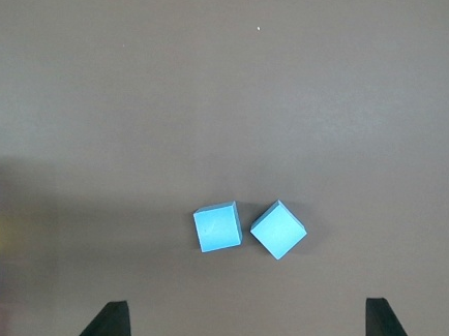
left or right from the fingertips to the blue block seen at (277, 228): right
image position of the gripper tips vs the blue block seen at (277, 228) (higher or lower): lower
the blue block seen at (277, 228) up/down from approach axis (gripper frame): 9.3 centimeters down
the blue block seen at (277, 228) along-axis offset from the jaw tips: 43.1 centimeters
